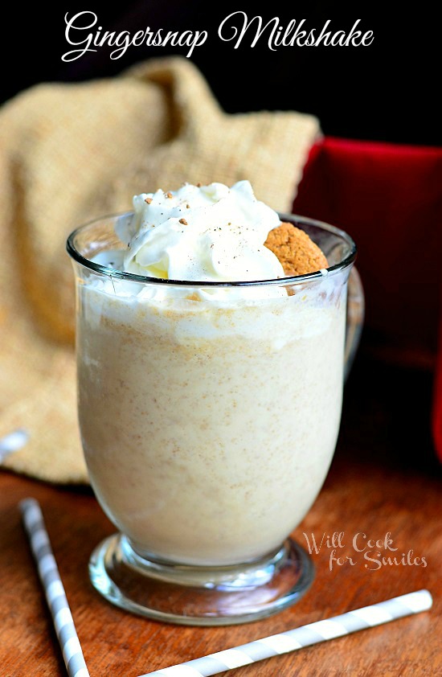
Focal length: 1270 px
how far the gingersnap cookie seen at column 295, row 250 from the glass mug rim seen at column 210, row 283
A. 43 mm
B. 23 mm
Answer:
A
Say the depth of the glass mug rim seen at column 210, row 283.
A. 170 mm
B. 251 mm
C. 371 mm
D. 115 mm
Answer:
C
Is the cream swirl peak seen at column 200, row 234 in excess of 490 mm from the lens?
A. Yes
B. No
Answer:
B
